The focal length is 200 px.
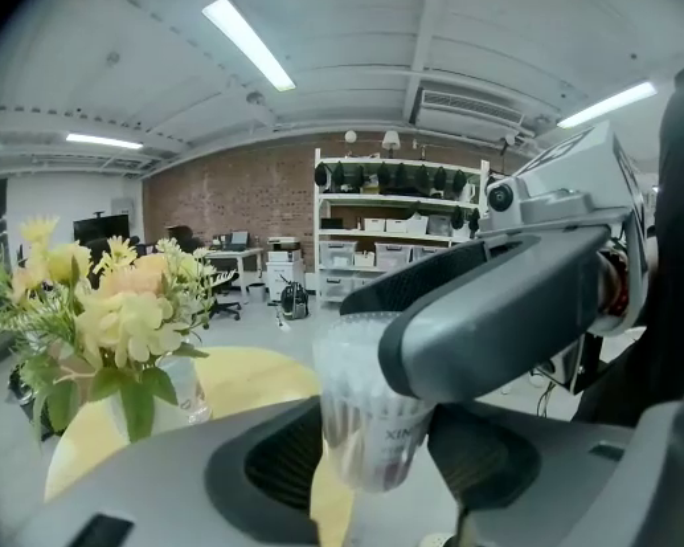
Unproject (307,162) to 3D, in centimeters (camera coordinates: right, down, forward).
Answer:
(-54.7, -169.5, 292.2)

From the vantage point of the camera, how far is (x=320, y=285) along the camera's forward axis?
2.536m

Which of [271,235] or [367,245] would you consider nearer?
[367,245]

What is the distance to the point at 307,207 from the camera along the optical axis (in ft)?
10.021

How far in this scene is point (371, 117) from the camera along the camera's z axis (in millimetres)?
2631

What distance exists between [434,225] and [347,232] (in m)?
1.050

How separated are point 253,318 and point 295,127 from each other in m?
2.810

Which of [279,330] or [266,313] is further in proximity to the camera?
[266,313]

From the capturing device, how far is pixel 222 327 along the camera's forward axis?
209.7 cm

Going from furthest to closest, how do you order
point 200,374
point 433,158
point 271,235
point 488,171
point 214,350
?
point 271,235
point 433,158
point 488,171
point 214,350
point 200,374

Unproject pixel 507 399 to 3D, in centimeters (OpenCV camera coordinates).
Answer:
(111.0, 83.7, 90.9)

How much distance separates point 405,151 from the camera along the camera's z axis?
2.575 metres

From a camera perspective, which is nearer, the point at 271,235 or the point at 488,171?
the point at 488,171

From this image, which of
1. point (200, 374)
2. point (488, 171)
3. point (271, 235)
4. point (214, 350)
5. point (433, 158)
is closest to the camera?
point (200, 374)

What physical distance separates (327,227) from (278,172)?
53.36 inches

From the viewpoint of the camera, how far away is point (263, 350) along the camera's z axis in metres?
0.482

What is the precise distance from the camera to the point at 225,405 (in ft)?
0.977

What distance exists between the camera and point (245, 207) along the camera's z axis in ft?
10.623

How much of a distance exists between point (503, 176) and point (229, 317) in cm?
376.9

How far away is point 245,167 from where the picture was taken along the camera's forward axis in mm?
3117

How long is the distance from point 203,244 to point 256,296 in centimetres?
177.7

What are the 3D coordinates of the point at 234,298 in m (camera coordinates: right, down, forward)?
(-1.670, 0.356, 2.961)

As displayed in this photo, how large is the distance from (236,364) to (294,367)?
0.144 m
